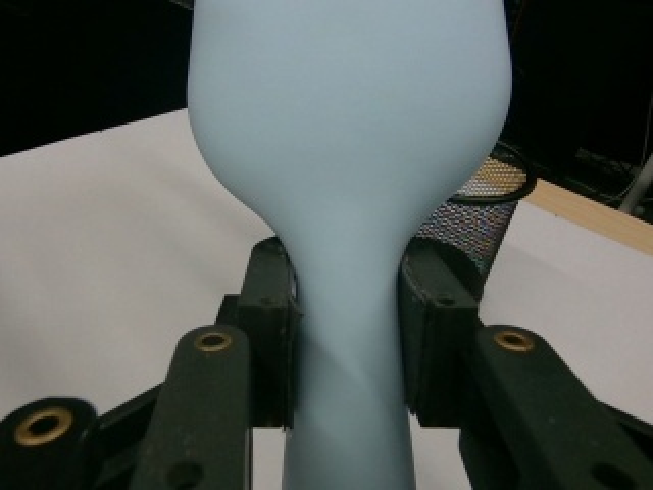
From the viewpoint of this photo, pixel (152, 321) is 27.5 cm away.
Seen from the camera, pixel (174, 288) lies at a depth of 29.9 cm.
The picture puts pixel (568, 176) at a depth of 177.9 cm.
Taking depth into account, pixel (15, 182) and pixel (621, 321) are 49.6 cm apart.
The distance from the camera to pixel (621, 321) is 31.1 cm.
